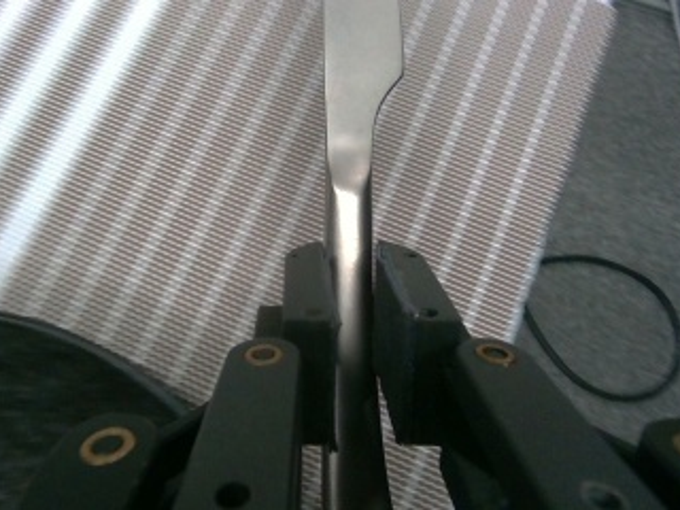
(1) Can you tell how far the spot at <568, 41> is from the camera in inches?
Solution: 6.7 in.
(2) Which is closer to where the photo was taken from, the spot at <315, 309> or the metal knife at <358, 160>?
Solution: The spot at <315, 309>.
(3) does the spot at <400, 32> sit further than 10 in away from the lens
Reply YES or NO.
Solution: NO.
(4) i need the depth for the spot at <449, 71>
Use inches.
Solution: 6.5 in.
